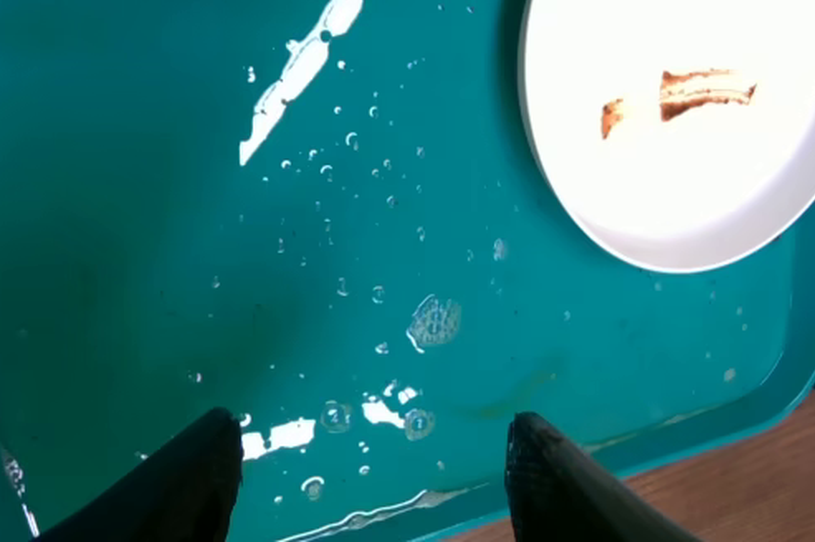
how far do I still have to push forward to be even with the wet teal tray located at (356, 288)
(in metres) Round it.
0.12

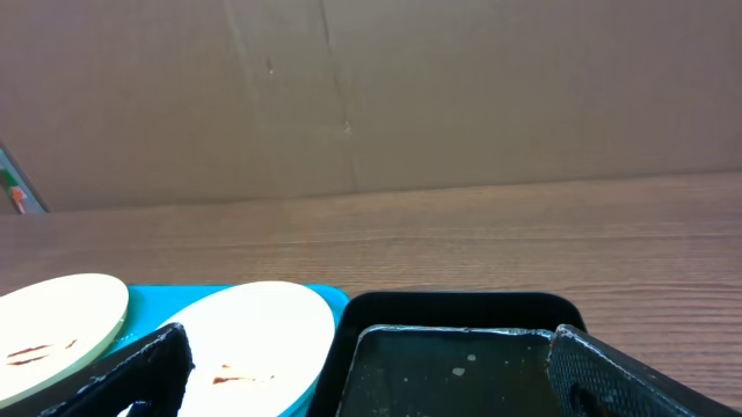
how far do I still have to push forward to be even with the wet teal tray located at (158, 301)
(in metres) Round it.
0.28

